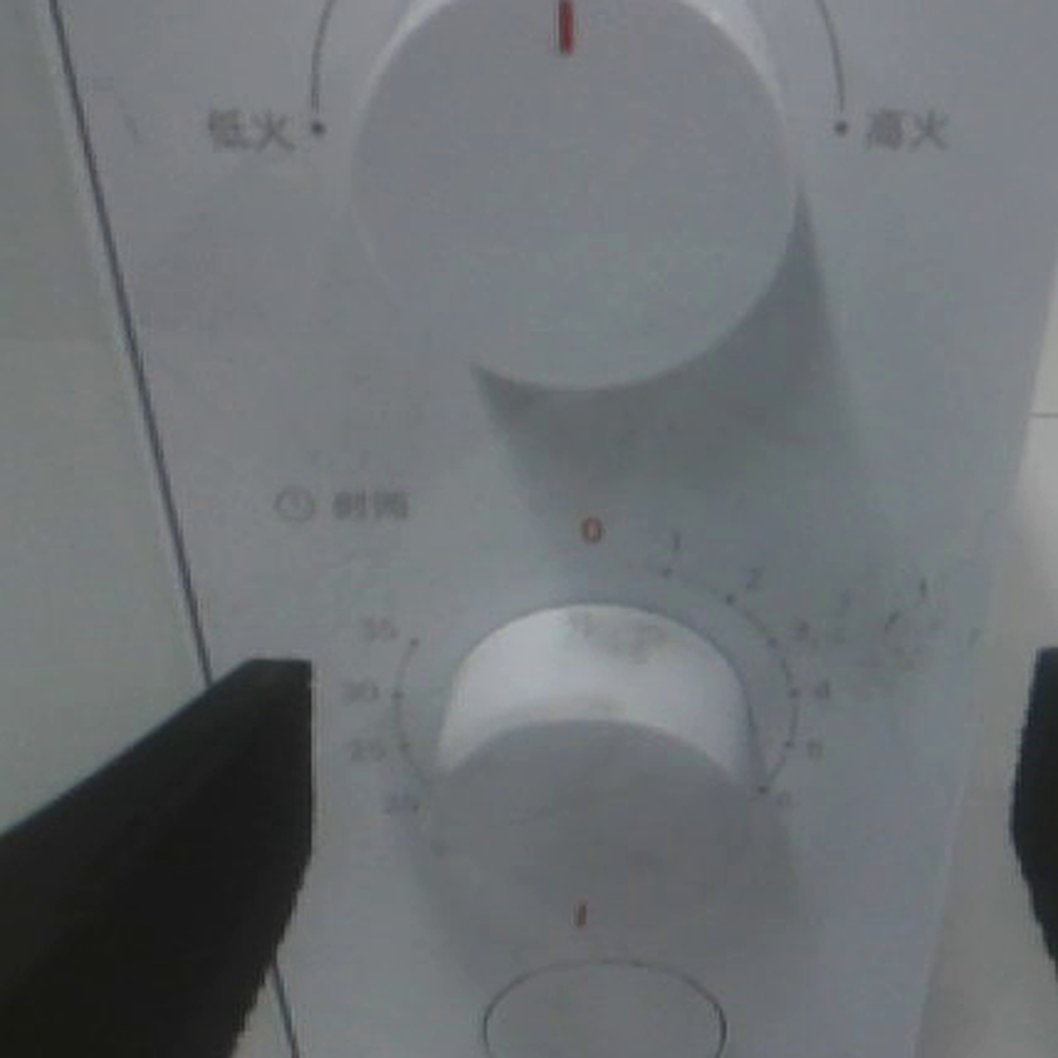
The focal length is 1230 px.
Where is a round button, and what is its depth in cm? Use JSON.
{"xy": [599, 1022], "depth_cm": 17.9}
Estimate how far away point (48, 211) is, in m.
0.118
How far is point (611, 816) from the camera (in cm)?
13.5
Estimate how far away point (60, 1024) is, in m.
0.072
